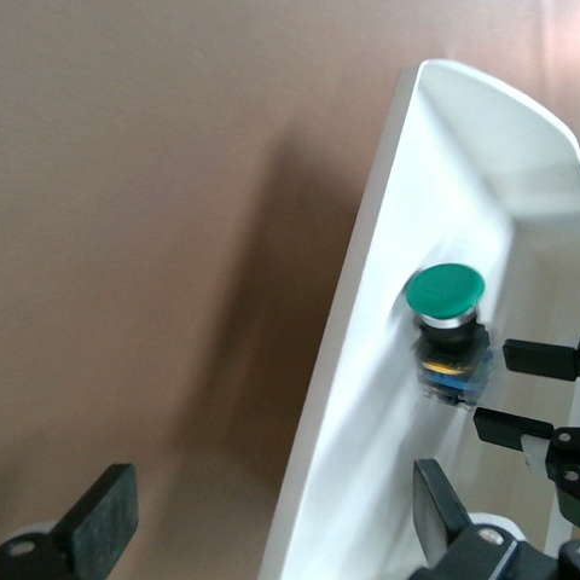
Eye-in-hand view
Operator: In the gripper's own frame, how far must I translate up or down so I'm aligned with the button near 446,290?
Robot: up by 2.3 in
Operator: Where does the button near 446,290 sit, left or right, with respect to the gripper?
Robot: right
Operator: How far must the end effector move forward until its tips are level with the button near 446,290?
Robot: roughly 3.2 in
